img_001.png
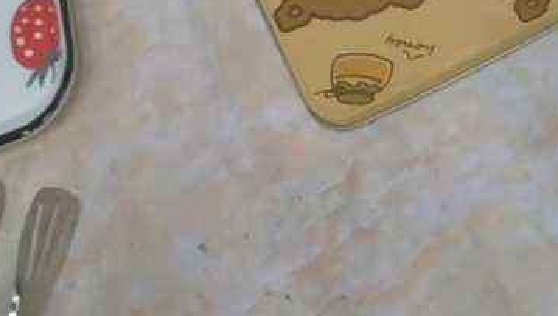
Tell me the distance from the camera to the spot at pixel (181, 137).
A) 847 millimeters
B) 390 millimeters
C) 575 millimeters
B
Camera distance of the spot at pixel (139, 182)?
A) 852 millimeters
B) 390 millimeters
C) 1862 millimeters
B
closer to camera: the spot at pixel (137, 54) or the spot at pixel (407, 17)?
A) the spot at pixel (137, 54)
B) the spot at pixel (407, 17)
B
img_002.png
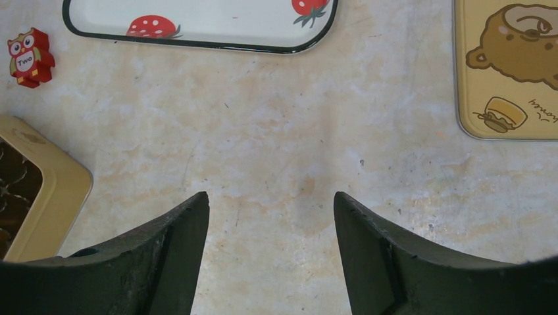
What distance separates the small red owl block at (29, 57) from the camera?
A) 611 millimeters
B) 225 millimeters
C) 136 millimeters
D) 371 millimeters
D
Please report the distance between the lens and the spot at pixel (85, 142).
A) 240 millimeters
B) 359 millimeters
B
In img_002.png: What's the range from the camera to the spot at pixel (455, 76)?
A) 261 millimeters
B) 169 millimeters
A
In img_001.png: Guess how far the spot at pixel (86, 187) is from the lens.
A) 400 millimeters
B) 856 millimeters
A
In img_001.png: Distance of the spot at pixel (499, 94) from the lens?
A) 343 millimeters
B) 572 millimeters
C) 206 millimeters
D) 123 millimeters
A
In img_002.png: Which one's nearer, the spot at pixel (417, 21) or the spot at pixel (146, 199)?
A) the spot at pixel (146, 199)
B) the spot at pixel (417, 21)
B
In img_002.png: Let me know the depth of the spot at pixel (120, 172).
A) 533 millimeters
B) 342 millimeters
B
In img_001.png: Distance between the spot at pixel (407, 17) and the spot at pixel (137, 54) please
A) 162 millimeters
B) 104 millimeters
A
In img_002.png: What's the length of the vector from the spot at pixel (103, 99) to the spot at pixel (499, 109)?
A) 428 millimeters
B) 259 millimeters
A
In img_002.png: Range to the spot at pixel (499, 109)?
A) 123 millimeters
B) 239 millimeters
B
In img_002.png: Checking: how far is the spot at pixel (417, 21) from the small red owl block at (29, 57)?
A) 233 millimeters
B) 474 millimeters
B
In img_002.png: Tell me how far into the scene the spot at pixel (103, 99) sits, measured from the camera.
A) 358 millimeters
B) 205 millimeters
A
